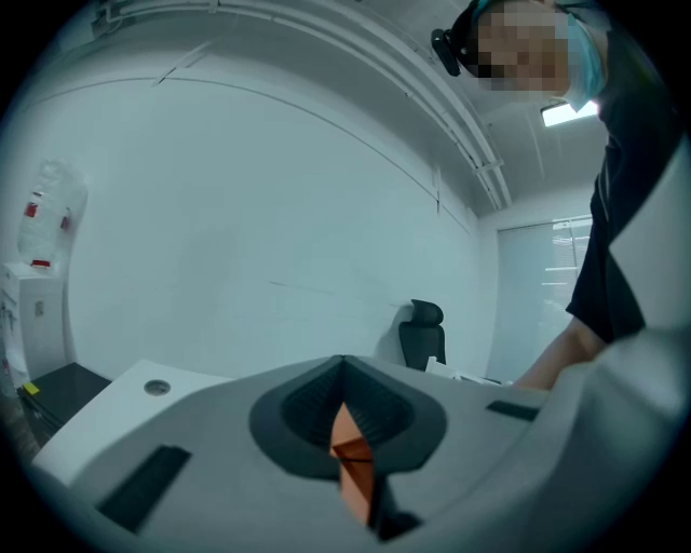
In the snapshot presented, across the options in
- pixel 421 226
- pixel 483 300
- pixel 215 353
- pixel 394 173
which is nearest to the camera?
pixel 215 353

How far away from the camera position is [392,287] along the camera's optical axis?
1048 mm

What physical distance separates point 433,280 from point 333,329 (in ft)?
3.253

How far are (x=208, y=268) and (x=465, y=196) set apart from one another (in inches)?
117.85

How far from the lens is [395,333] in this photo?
1.054m

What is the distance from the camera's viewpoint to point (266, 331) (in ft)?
2.165

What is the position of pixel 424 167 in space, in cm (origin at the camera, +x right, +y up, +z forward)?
(82.9, 112.0, 139.0)

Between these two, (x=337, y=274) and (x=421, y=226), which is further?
(x=421, y=226)

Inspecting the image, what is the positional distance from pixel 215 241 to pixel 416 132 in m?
2.192

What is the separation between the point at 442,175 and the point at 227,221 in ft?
7.126

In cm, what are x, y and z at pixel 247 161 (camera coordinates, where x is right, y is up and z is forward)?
(-46.1, 55.4, 61.7)

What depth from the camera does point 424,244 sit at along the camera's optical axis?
1261mm

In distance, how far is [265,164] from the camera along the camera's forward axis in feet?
2.171

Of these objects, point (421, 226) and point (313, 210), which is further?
point (421, 226)

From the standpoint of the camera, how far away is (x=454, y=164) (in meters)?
1.857

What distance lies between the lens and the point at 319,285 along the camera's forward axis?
0.798m

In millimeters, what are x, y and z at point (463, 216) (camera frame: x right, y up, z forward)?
(1580, 798, 1799)

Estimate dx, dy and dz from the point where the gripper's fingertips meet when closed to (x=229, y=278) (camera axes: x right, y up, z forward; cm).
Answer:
(-48.2, 4.8, 48.4)

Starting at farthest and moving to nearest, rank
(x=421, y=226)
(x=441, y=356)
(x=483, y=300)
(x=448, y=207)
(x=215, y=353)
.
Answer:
(x=483, y=300)
(x=448, y=207)
(x=421, y=226)
(x=441, y=356)
(x=215, y=353)

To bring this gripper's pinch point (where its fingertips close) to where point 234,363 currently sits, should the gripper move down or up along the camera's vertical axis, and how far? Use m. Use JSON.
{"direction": "down", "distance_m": 0.323}

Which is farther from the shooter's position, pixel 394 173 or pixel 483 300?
pixel 483 300

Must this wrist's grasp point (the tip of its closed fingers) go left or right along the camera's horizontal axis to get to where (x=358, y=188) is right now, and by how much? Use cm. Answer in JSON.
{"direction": "right", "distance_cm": 8.5}

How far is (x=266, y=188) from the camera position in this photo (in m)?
0.672

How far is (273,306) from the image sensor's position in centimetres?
68.4

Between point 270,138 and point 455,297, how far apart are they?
6.584ft

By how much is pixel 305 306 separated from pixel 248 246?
37.0 centimetres

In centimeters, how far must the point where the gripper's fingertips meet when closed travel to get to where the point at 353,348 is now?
85.4
